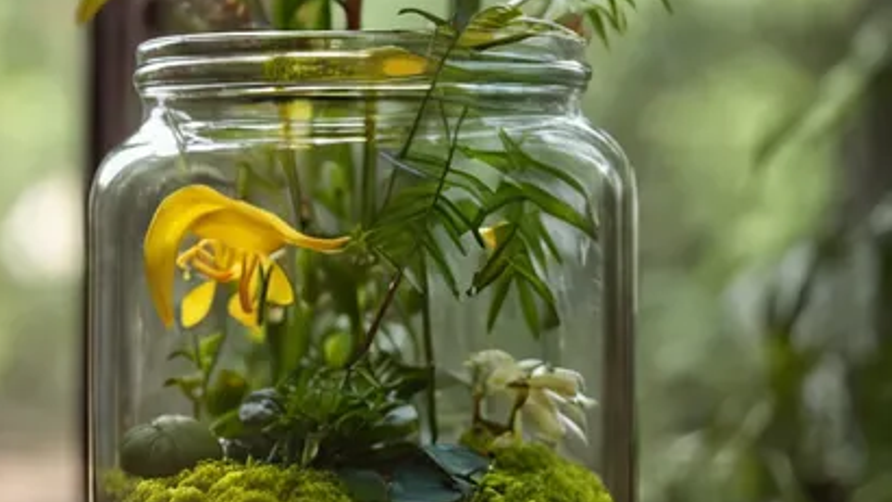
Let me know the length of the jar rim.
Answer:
4.8 inches.
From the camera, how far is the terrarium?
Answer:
32.2 inches.
